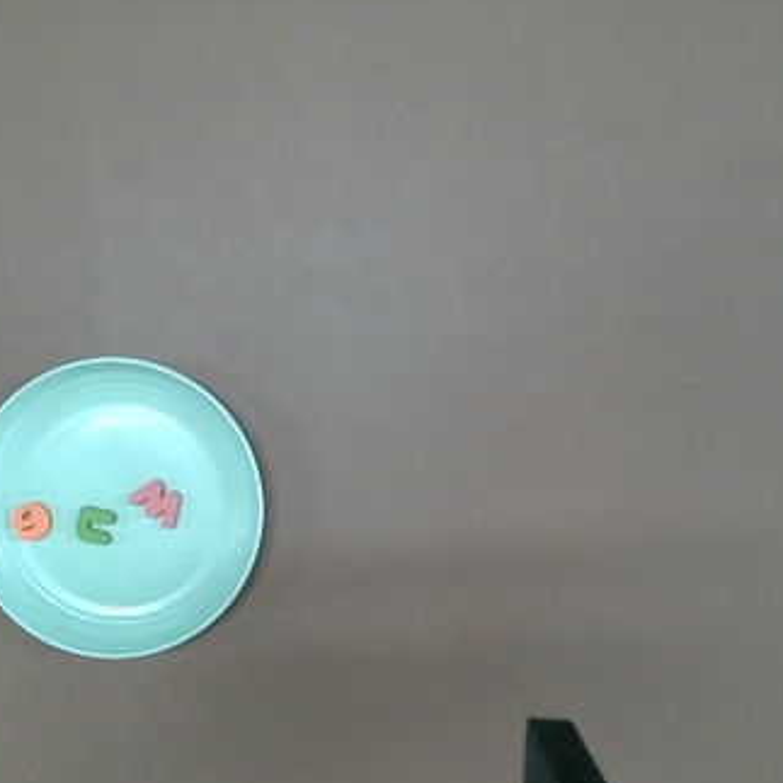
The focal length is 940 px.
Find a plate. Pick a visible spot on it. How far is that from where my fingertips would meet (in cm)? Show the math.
Where the fingertips would meet: pixel (257, 738), depth: about 16.4 cm
Plate: pixel (110, 488), depth: about 63.7 cm
Forward = object depth - fingertip depth = 63.7 - 16.4 = 47.3 cm
Right of the fingertips: about -13.1 cm
Down from the fingertips: about 0.3 cm
Straight-line distance = sqrt(forward^2 + right^2 + down^2) = sqrt(47.3^2 + (-13.1)^2 + 0.3^2) = 49.1 cm
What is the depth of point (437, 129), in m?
0.632
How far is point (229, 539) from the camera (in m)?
0.626
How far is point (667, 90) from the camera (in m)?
0.628
